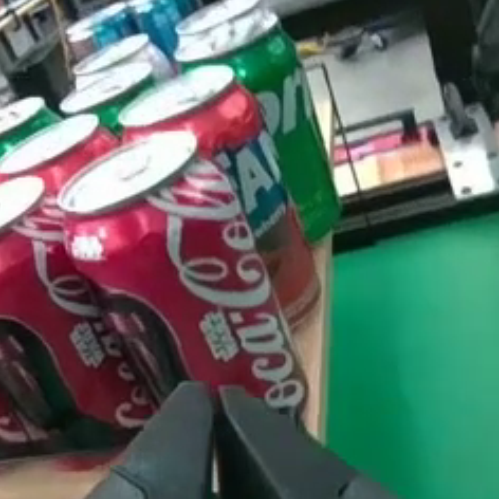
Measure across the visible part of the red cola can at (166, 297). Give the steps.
True size ≈ 5.9 cm
Edges: (108, 319), (263, 261)
Size in pixels = √((263 - 108)² + (319 - 261)²) = 165 px
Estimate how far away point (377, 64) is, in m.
3.131
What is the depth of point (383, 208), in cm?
65.9
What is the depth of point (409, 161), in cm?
70.9
